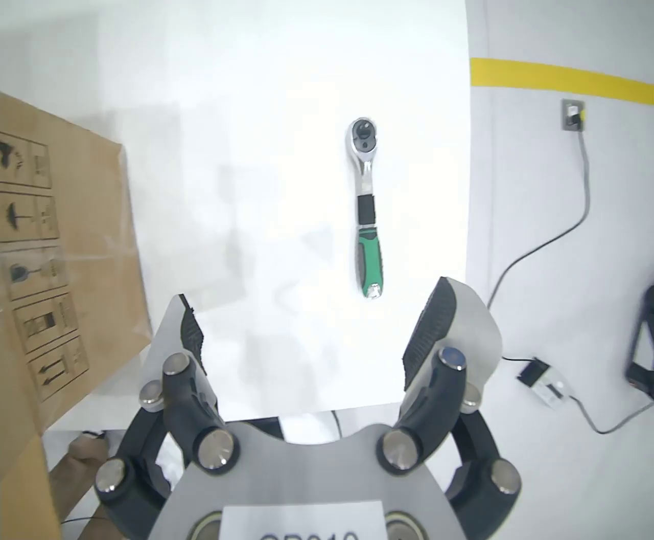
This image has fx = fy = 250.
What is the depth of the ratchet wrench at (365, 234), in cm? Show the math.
Actual size ≈ 20.2 cm
Opposite edges: (360, 117), (368, 298)
Apparent size = √((368 - 360)² + (298 - 117)²) = 181 px
Distance from the camera = focal length · actual size / apparent size = 250 · 20.2 / 181 = 27.9 cm
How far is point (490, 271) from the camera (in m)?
1.022
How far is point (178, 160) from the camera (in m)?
0.274
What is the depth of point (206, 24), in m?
0.248
